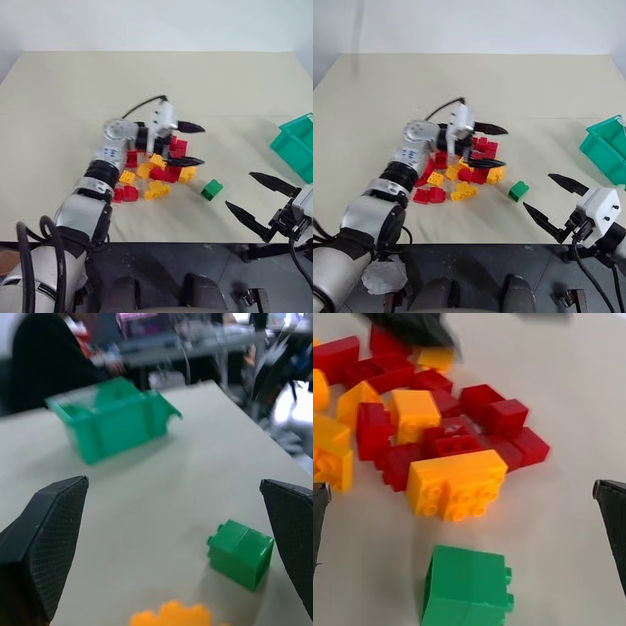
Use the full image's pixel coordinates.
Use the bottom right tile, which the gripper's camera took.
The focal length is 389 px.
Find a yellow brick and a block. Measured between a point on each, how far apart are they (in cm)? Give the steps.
Yellow brick: pixel (456, 485), depth ≈ 23.2 cm
Block: pixel (468, 590), depth ≈ 18.0 cm
Gap in the image plane ≈ 4.7 cm
Depth gap = 23.2 - 18.0 = 5.2 cm
Distance = sqrt(gap in the image plane^2 + depth gap^2) = sqrt(4.7^2 + 5.2^2) = 7.0 cm
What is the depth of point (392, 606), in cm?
19.7
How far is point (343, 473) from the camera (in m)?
0.241
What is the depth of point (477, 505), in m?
0.248
